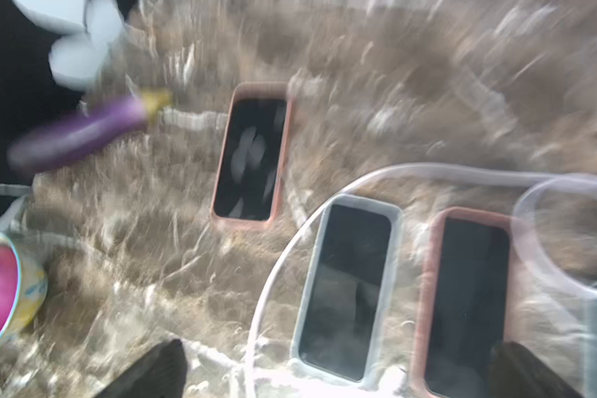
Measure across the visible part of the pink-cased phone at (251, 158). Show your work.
Real size ~ 16.4 cm
Edge pixels: (242, 229), (262, 81)
Size in the image = sqrt((262 - 242)**2 + (229 - 81)**2) = 149 px
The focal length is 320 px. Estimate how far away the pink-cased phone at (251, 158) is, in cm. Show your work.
Distance = focal length * real size / size in the image = 320 * 16.4 / 149 = 35.2 cm
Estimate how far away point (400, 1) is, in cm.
37.4
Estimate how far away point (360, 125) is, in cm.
34.3
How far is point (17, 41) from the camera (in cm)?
38.5
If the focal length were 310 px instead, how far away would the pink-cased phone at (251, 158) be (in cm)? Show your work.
Distance = focal length * real size / size in the image = 310 * 16.4 / 149 = 34.1 cm
